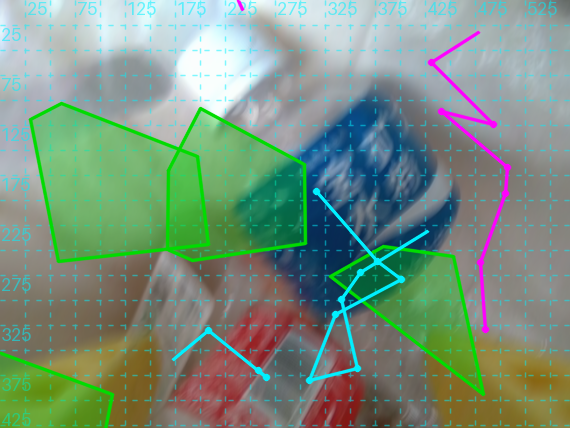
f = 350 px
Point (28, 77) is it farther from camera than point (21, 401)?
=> yes
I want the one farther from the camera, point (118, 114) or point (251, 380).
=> point (118, 114)
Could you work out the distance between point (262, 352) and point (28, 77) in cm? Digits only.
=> 11.4
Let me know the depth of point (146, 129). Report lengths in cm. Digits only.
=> 14.6
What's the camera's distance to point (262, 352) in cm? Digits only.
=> 11.8
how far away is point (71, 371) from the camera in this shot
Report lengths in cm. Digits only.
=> 7.1
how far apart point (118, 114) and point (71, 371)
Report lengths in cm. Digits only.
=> 9.7
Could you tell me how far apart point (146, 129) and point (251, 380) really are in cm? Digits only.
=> 10.7
